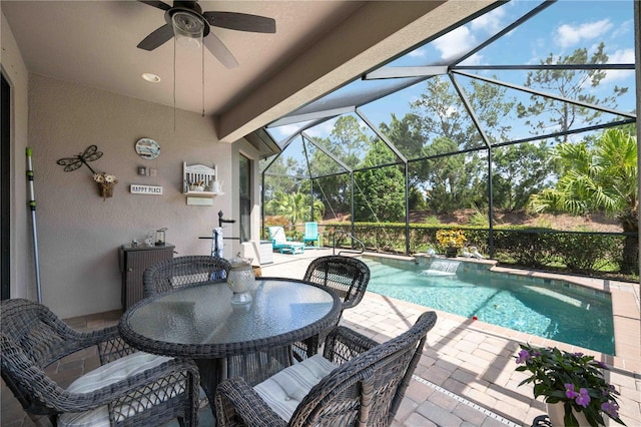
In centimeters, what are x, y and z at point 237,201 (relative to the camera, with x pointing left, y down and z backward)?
(174, -24, -571)

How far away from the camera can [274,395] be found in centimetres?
128

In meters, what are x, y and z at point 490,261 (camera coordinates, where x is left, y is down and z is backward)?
(-4.29, 1.20, -6.88)

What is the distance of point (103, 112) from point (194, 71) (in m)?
1.58

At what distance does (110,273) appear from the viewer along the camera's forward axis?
374 centimetres

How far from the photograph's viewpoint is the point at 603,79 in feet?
18.0

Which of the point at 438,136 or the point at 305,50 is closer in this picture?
the point at 305,50

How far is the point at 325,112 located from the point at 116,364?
19.6 ft

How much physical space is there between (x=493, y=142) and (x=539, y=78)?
1.59 metres

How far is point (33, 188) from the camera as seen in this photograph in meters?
3.23

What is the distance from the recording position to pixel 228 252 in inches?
195

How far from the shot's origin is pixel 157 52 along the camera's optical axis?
2.81 metres

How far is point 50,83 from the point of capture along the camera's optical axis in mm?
3367

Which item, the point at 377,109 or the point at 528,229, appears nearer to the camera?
the point at 528,229

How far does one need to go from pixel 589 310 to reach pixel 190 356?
5809 millimetres

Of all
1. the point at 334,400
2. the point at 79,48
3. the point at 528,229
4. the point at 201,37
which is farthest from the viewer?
the point at 528,229

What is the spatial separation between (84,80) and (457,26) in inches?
169

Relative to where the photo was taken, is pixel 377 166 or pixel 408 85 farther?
pixel 377 166

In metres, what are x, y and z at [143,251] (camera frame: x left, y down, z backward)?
(2.29, 0.49, -3.53)

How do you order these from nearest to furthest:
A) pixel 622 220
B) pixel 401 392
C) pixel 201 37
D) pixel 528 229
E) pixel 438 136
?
pixel 401 392
pixel 201 37
pixel 622 220
pixel 528 229
pixel 438 136

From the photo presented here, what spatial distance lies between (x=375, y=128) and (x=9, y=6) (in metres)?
6.74

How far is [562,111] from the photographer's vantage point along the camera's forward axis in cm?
651

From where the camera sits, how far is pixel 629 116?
471 cm
